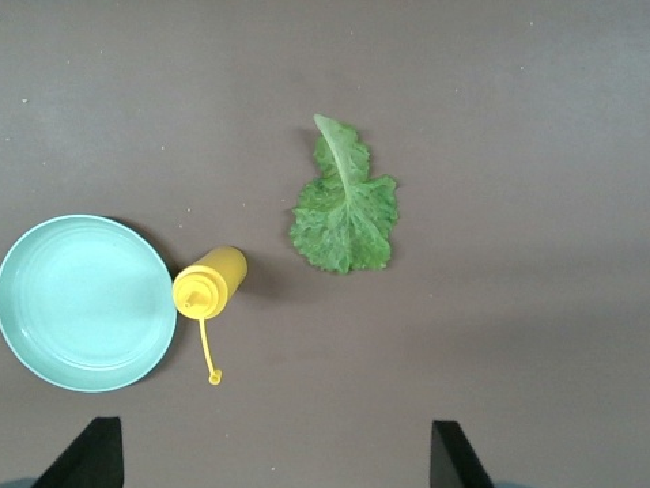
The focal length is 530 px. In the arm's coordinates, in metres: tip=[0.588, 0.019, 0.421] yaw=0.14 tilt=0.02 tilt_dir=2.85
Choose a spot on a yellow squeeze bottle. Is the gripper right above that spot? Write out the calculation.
Yellow squeeze bottle: pixel (206, 286)
Spot straight below the gripper: (310, 255)
Error right in the picture ~ -0.082 m
Error up in the picture ~ -0.005 m
Picture right, in the arm's axes = (cos(yaw), sin(yaw)) = (cos(0.14), sin(0.14)) = (0.990, 0.140)
Picture up, in the arm's axes = (-sin(yaw), cos(yaw)) = (-0.140, 0.990)
Move = error right * picture right + error up * picture up = -0.082 * (0.990, 0.140) + (-0.005) * (-0.140, 0.990) = (-0.080, -0.016) m
Target = tip + move = (0.588, 0.019) + (-0.080, -0.016) = (0.508, 0.003) m
Distance to move = sqrt((-0.080)**2 + (-0.016)**2) = 0.082 m
Lined up (within 0.02 m)? 0.082 >= 0.02, so no
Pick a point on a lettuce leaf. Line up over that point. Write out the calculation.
Lettuce leaf: pixel (344, 211)
Spot straight below the gripper: (310, 255)
Error right in the picture ~ 0.037 m
Error up in the picture ~ 0.048 m
Picture right, in the arm's axes = (cos(yaw), sin(yaw)) = (cos(0.14), sin(0.14)) = (0.990, 0.140)
Picture up, in the arm's axes = (-sin(yaw), cos(yaw)) = (-0.140, 0.990)
Move = error right * picture right + error up * picture up = 0.037 * (0.990, 0.140) + 0.048 * (-0.140, 0.990) = (0.030, 0.053) m
Target = tip + move = (0.588, 0.019) + (0.030, 0.053) = (0.618, 0.072) m
Distance to move = sqrt(0.030**2 + 0.053**2) = 0.061 m
Lined up already (within 0.02 m)? 0.061 >= 0.02, so no
